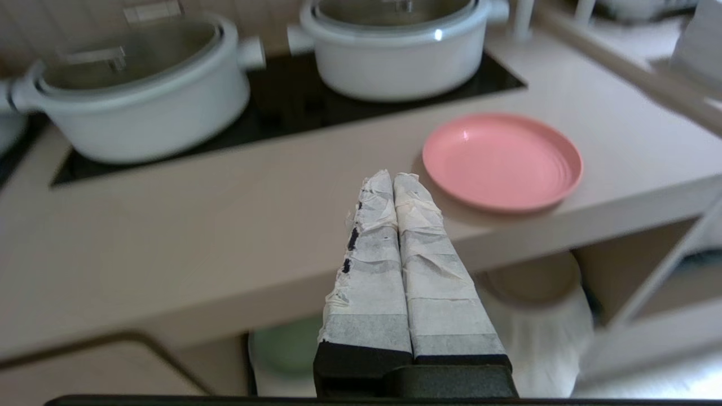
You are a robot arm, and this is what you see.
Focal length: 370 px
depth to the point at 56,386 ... 0.438 meters.
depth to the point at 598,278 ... 0.813 meters.
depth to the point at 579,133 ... 0.543 meters.
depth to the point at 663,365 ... 1.085 meters.
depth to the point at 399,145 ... 0.561 meters.
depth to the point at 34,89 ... 0.537 meters.
